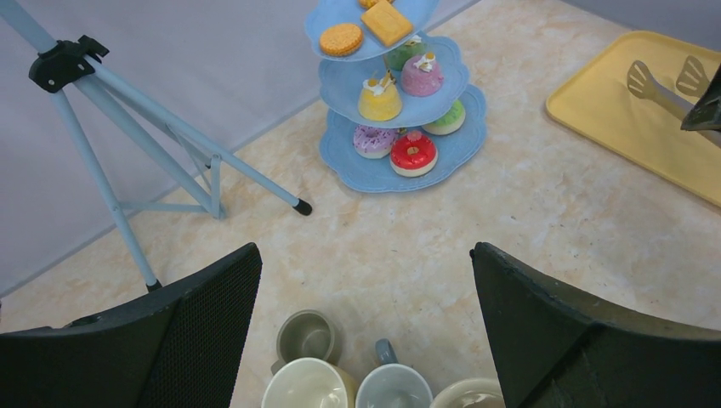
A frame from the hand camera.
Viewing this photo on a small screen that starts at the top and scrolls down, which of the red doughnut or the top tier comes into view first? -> the top tier
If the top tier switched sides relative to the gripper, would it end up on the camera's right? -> yes
